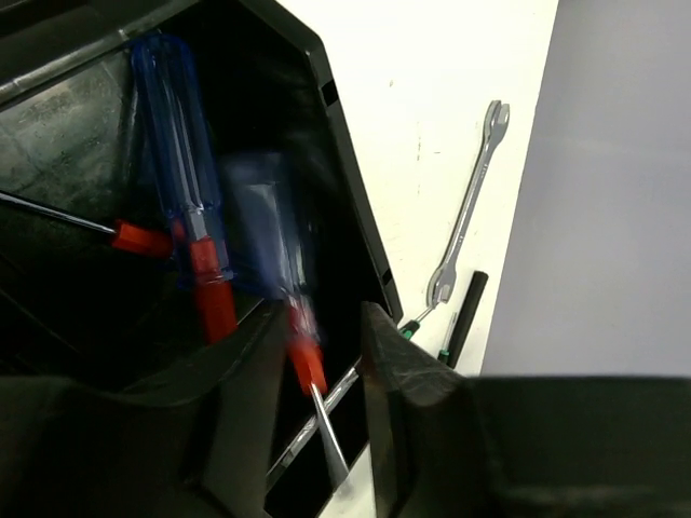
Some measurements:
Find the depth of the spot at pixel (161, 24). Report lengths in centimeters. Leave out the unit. 12.9
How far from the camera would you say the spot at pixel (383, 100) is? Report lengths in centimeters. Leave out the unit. 29.3
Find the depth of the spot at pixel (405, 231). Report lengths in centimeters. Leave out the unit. 37.1
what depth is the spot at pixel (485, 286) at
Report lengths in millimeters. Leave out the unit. 586
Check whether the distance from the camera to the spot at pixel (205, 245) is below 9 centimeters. no
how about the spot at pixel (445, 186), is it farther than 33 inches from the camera no
